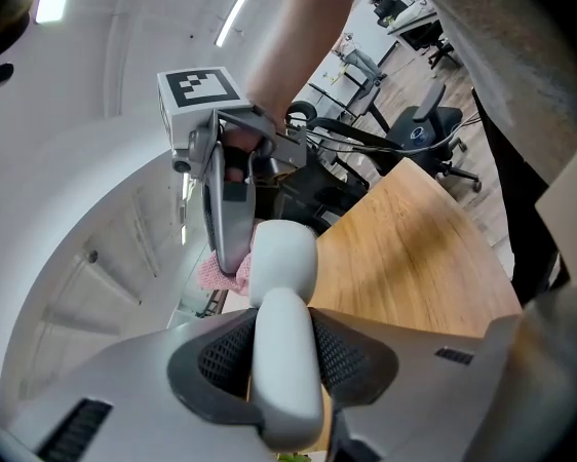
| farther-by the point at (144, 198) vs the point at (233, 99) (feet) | 8.7 |
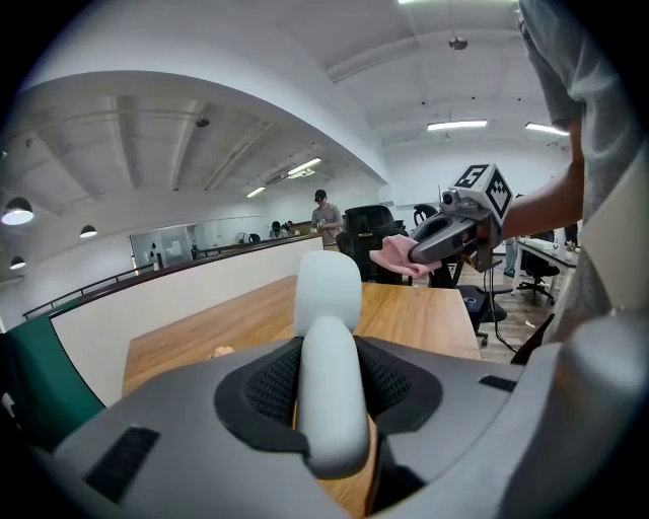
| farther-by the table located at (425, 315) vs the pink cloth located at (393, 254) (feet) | 0.7 |
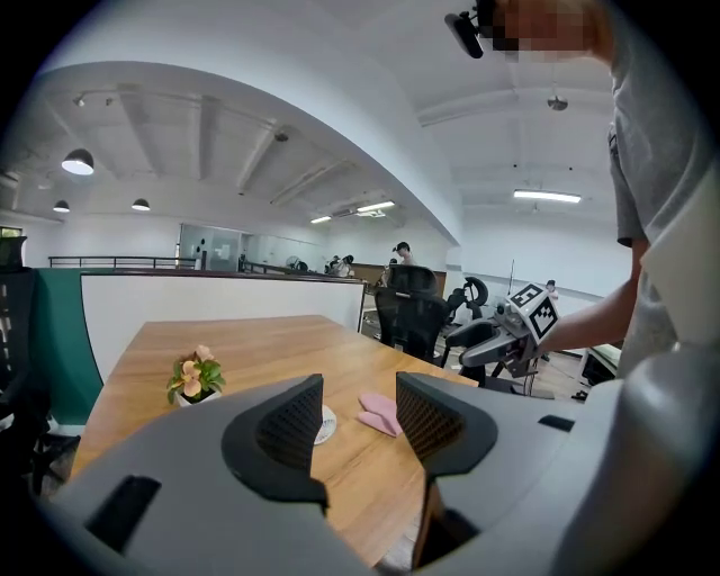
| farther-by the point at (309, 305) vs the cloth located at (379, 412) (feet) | 2.6 |
